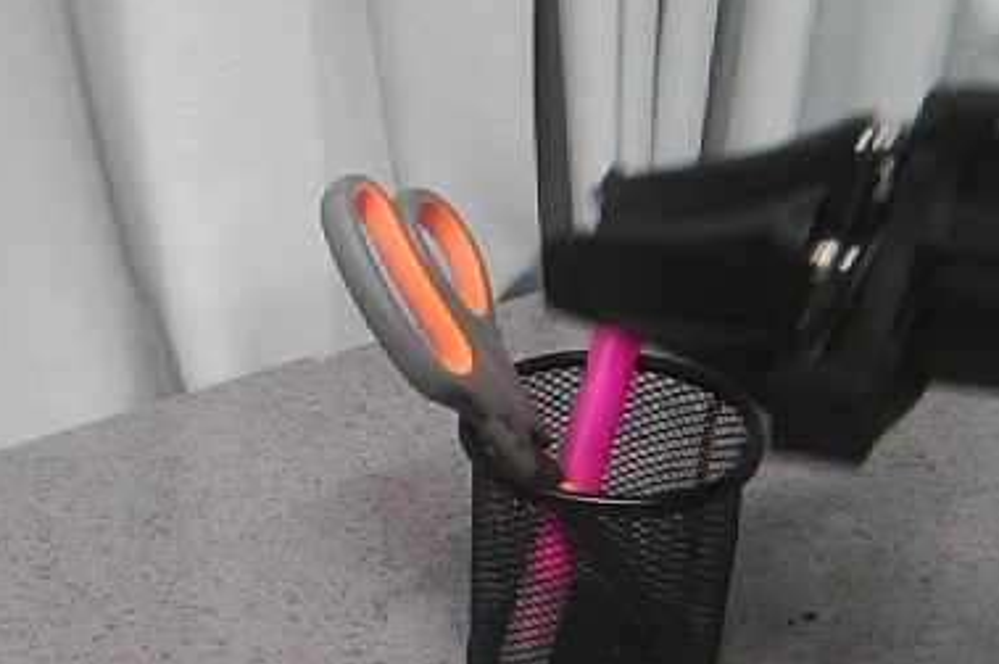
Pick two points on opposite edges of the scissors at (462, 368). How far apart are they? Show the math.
Physical span ≈ 9.5 cm
Opposite edges: (368, 180), (515, 472)
Span in pixels = √((515 − 368)² + (472 − 180)²) = 327 px
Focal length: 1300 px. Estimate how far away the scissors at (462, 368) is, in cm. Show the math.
Depth = focal length × physical span / span in pixels = 1300 × 9.5 / 327 = 37.8 cm
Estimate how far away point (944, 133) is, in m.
0.29
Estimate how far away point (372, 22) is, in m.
0.58
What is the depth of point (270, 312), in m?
0.61
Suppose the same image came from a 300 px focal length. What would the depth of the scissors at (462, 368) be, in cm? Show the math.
Depth = focal length × physical span / span in pixels = 300 × 9.5 / 327 = 8.7 cm
